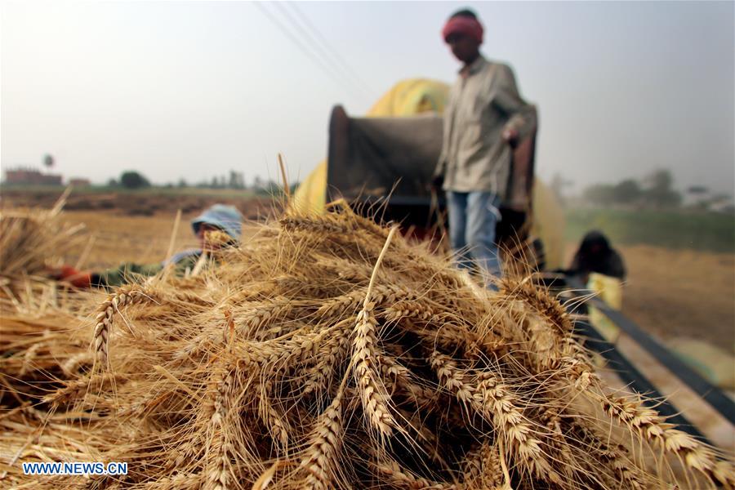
The physical length of the man standing comes to roughly 1.63 m.
From the image, the width of the blue jeans is estimated at 0.31 m.
The real width of the man standing is roughly 0.47 m.
The distance between the camera and the man standing comes out to 2.90 m.
